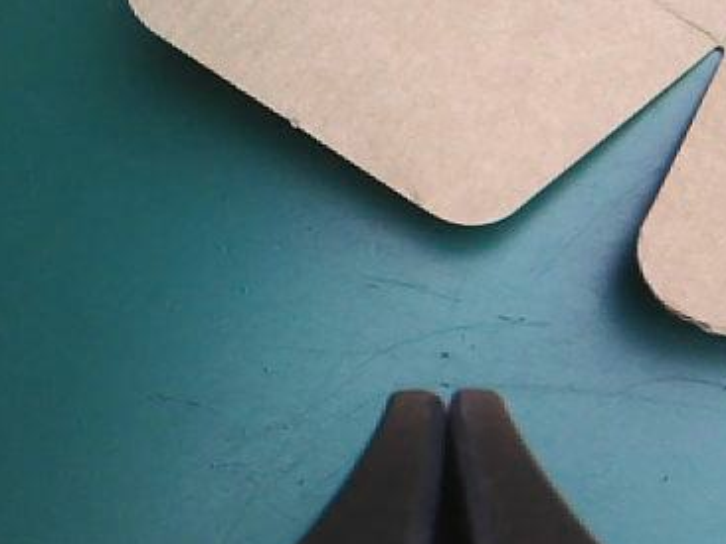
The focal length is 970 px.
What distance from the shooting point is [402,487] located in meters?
0.095

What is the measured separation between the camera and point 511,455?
0.101m

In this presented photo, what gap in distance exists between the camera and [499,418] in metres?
0.110

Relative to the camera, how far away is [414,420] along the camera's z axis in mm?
110

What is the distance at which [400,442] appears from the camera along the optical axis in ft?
0.341

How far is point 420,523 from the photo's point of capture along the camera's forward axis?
89 mm

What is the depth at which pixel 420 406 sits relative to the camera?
114 millimetres

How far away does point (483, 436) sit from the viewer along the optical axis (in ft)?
0.346

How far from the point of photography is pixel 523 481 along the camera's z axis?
9.6 cm
